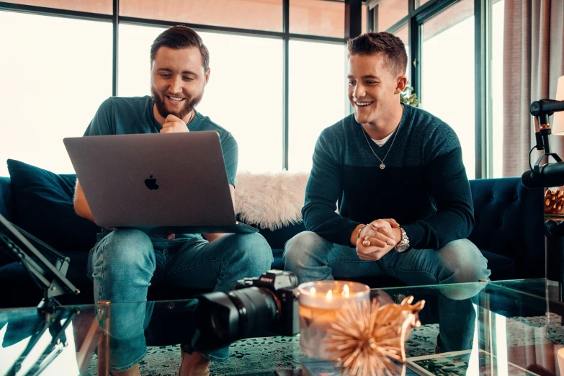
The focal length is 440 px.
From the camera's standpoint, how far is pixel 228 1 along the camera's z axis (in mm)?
4664

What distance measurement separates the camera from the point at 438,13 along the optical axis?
3875 mm

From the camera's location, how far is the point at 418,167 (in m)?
1.47

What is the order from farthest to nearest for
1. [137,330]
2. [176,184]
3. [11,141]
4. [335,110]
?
[335,110]
[11,141]
[176,184]
[137,330]

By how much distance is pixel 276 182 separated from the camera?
2143mm

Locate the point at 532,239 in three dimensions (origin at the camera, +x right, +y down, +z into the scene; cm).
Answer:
(94, 19, 165)

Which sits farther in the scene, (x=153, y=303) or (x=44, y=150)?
(x=44, y=150)

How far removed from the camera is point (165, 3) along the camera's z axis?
176 inches

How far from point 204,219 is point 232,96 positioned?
3.73 metres

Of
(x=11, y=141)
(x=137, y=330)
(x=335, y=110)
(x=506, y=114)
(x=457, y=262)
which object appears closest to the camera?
(x=137, y=330)

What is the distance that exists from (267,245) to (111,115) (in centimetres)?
67

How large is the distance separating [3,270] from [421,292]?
131cm

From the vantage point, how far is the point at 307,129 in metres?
4.87

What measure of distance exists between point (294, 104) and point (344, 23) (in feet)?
3.38

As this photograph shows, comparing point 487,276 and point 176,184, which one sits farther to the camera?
point 487,276

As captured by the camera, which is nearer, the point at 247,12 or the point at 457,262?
the point at 457,262

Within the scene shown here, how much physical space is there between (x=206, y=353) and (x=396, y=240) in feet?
2.30

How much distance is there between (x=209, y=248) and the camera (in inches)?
50.9

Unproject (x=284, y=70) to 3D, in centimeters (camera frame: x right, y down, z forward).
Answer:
(3, -128, 480)

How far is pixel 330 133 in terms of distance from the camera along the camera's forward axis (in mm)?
1597

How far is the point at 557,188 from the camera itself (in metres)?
2.29

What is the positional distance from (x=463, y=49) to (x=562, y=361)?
3.47 m

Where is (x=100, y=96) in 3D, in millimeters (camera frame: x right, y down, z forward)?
(-1771, -889, 4293)
